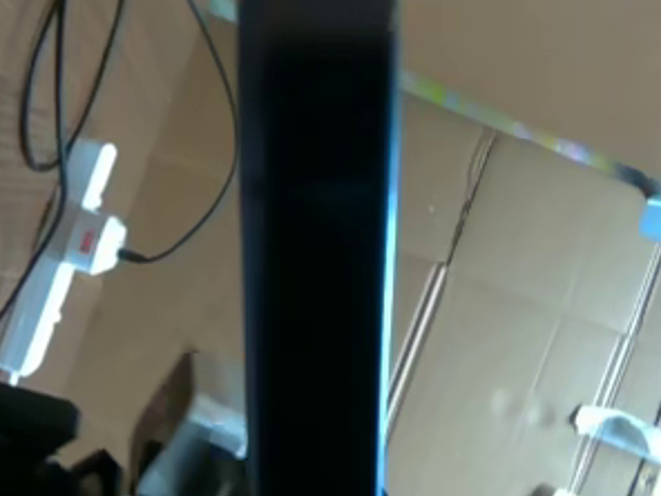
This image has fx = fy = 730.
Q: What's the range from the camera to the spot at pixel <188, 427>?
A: 22.1 centimetres
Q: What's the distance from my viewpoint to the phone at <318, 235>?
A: 5.1 centimetres
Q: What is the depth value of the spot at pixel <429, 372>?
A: 105.6 centimetres
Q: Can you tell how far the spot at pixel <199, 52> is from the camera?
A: 100.5 centimetres
